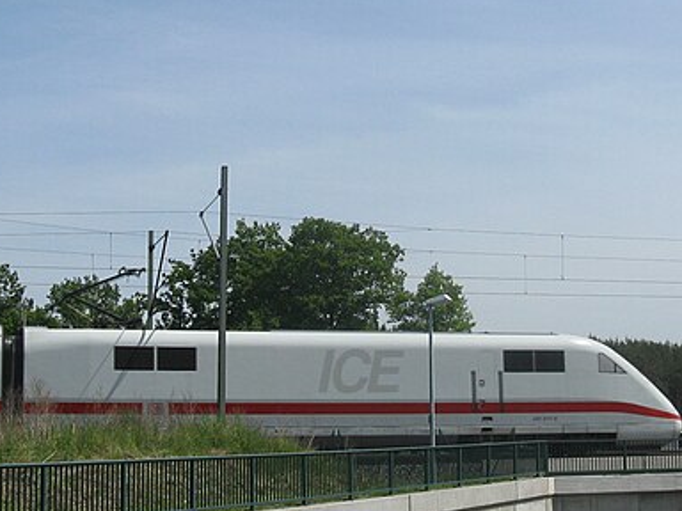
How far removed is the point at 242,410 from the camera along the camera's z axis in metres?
41.9

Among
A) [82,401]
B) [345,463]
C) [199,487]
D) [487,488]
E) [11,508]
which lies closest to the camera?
[11,508]

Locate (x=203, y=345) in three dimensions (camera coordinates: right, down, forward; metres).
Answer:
(-4.02, 2.63, 41.58)

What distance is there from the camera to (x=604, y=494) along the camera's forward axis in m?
34.3

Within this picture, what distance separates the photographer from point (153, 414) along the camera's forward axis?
40.2m

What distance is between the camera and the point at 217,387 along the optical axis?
3897 cm

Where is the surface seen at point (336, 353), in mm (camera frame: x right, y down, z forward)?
(-127, 2976, 42561)

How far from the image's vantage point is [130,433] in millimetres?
28490

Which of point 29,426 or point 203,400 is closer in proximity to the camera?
point 29,426

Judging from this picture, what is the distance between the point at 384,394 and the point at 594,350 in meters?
6.81

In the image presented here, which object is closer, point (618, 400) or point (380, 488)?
point (380, 488)

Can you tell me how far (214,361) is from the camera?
41656 mm

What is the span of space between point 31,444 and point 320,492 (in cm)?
515

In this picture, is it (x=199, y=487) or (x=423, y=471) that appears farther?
(x=423, y=471)

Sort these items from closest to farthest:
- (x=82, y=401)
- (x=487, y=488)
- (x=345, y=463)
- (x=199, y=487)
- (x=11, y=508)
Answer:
(x=11, y=508) → (x=199, y=487) → (x=345, y=463) → (x=487, y=488) → (x=82, y=401)

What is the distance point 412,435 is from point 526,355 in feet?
14.6

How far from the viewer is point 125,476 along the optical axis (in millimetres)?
19741

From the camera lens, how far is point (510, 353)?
43.9 metres

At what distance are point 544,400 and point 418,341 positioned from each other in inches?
172

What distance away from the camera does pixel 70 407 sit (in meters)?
40.2

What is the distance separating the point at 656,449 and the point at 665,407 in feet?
27.1

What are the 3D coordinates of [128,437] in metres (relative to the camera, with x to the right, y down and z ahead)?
(-4.15, 3.57, 27.92)

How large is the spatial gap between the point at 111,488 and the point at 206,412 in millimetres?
21307
